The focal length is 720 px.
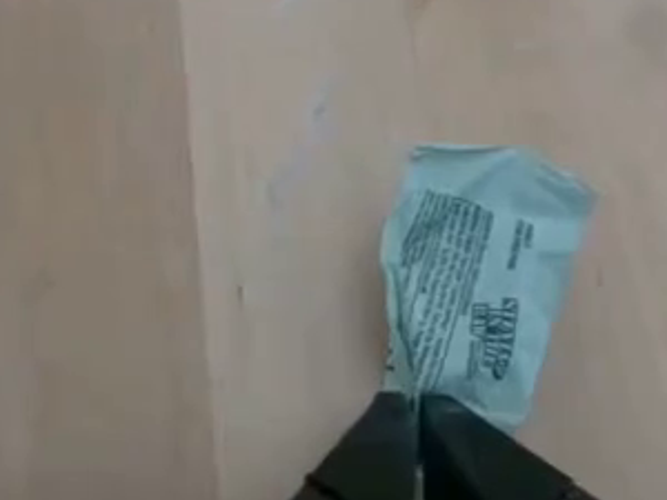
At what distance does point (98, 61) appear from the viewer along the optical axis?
0.131 metres

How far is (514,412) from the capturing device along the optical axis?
111mm

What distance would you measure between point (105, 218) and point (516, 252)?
0.220ft

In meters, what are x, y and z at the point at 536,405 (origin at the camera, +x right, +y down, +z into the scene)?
(0.035, 0.027, 0.121)

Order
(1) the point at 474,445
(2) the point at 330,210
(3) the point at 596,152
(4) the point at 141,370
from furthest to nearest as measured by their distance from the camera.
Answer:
1. (3) the point at 596,152
2. (2) the point at 330,210
3. (4) the point at 141,370
4. (1) the point at 474,445

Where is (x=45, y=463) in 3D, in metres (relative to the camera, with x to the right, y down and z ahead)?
(-0.040, 0.029, 0.098)

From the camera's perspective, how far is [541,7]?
16.9cm

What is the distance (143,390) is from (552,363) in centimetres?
7.0

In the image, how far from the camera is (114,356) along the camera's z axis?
10.7 centimetres

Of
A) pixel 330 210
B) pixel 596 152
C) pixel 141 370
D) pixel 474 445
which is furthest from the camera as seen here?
pixel 596 152

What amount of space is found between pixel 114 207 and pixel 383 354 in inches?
1.97

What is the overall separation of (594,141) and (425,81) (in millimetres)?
39

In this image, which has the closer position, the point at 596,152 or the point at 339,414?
the point at 339,414

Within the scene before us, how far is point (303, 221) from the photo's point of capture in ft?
0.414

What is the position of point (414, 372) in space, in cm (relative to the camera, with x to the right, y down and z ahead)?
(1.3, 1.9, 11.0)

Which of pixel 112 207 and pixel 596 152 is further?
pixel 596 152

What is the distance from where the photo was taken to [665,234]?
14.7 centimetres

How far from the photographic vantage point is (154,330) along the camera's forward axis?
110 millimetres

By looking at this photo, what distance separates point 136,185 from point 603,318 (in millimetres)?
87

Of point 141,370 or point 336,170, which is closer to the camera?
point 141,370

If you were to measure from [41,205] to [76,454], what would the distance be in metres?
0.040

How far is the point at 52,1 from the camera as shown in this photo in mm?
135

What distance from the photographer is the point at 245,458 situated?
105 mm
